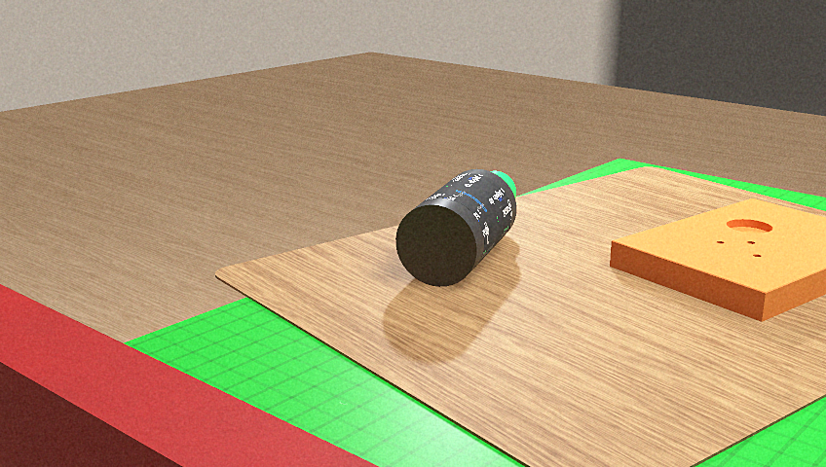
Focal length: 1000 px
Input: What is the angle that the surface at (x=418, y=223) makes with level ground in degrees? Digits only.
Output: 90
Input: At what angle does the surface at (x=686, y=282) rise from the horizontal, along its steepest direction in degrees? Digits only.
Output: 90
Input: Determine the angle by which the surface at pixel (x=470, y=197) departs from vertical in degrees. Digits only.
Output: 63
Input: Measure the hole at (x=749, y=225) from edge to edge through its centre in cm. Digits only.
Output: 3.0
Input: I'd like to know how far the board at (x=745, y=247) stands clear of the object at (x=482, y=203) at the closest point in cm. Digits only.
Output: 6.7
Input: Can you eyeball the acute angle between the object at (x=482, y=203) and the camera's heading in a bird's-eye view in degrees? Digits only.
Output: 21
